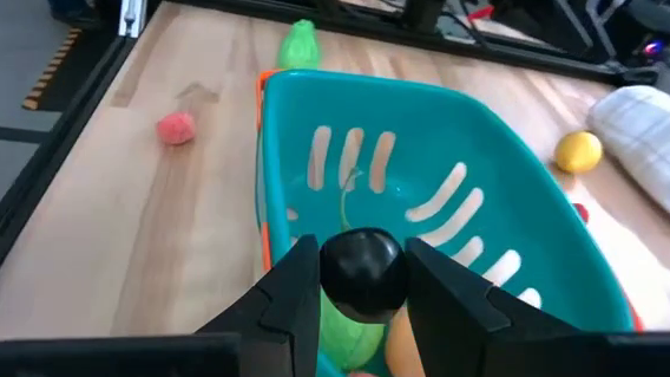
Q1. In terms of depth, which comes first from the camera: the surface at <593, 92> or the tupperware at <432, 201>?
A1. tupperware at <432, 201>

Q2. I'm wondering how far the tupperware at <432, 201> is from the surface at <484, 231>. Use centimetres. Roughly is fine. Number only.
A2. 6

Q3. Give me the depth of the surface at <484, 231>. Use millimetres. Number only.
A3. 252

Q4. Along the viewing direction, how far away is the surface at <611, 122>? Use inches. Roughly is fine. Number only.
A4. 18

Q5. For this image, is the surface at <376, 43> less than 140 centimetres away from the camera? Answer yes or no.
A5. yes

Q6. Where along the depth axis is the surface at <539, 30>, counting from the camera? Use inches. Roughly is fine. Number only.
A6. 13

